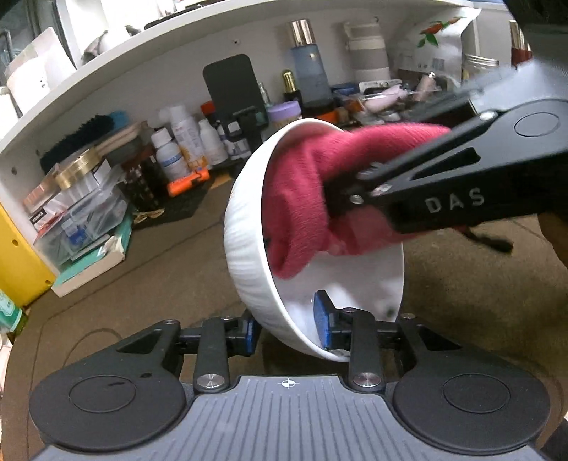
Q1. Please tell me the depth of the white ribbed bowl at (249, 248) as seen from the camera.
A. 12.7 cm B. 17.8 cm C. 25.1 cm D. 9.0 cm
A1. D

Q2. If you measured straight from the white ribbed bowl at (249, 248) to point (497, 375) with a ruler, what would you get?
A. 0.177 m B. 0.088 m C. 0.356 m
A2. B

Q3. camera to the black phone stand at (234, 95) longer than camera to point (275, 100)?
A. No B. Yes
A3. A

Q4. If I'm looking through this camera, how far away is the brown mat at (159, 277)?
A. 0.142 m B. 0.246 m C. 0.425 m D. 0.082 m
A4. B

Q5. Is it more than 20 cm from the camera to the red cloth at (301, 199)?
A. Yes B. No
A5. B

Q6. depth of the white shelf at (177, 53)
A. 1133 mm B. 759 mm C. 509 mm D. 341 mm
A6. D

